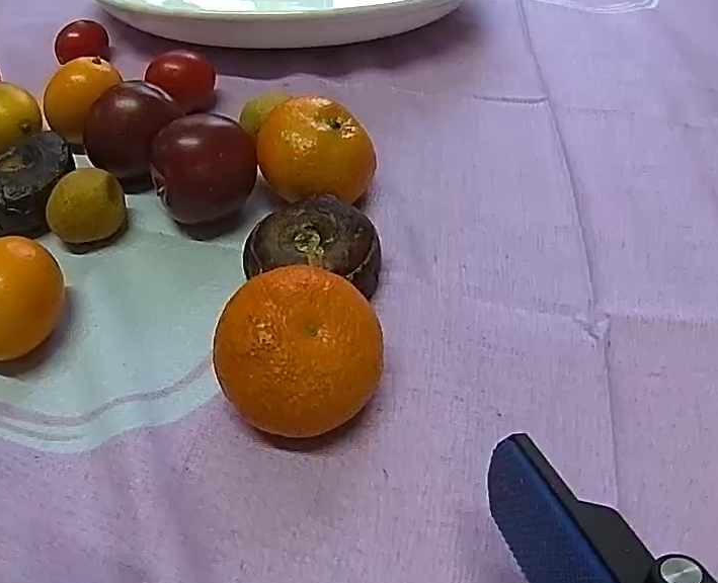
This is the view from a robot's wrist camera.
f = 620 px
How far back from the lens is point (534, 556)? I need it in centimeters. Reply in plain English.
Estimated at 10.1 cm.

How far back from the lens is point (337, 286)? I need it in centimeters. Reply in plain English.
Estimated at 16.0 cm.

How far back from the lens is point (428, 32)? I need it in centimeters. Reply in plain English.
Estimated at 33.3 cm.

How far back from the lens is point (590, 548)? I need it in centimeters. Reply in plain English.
Estimated at 8.4 cm.

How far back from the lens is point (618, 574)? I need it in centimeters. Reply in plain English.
Estimated at 7.7 cm.

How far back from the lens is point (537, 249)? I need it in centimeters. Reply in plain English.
Estimated at 21.8 cm.

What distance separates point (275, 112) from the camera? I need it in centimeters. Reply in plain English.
Estimated at 21.5 cm.

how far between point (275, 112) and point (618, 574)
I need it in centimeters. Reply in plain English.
That's roughly 18.4 cm.

